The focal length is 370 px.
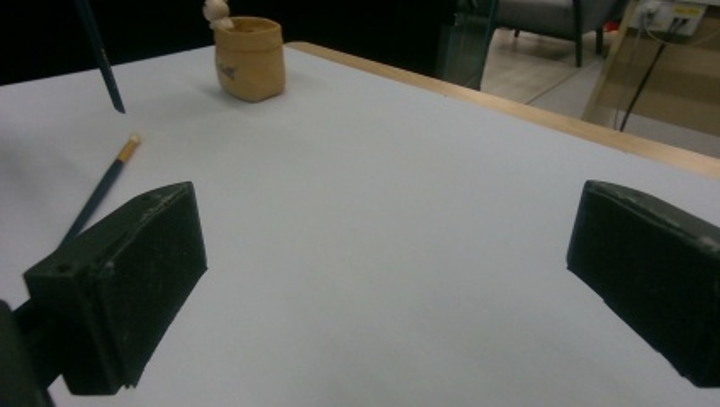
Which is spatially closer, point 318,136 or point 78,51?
point 318,136

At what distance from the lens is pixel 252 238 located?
248 millimetres

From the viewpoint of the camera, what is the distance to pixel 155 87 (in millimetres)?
462

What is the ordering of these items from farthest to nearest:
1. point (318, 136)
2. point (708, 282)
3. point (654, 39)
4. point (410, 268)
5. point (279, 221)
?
point (654, 39) > point (318, 136) > point (279, 221) > point (410, 268) > point (708, 282)

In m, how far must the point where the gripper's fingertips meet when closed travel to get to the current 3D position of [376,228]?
0.147

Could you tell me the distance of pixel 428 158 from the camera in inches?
13.28

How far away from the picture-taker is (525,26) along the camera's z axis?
3058 mm

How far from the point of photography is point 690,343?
61 mm

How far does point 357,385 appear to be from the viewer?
0.171 meters

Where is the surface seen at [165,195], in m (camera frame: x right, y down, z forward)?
(-0.042, -0.002, 0.080)

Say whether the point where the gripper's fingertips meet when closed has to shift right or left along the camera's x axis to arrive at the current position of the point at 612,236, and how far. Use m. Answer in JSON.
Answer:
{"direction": "right", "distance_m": 0.044}

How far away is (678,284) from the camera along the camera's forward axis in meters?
0.063

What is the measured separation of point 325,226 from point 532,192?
170 millimetres

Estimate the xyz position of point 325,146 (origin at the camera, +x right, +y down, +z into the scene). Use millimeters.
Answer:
(-33, -54, 350)

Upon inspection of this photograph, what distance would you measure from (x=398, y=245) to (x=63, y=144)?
0.327 meters

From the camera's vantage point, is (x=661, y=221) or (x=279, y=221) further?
(x=279, y=221)

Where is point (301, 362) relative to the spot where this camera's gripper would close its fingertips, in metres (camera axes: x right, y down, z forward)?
(-0.037, 0.071, 0.067)

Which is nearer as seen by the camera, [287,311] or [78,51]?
[287,311]

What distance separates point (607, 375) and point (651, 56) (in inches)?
57.23

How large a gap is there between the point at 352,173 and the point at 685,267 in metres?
0.262

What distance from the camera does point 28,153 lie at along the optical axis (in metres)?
0.327

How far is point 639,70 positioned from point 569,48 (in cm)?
260.3

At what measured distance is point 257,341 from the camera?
0.188 meters

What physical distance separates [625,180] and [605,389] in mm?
210

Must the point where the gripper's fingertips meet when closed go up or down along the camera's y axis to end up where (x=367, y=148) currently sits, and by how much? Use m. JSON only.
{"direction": "up", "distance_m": 0.059}

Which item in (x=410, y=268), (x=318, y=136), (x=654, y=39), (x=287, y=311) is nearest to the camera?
(x=287, y=311)

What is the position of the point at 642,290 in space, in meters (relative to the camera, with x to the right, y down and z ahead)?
(0.054, 0.017, 0.070)
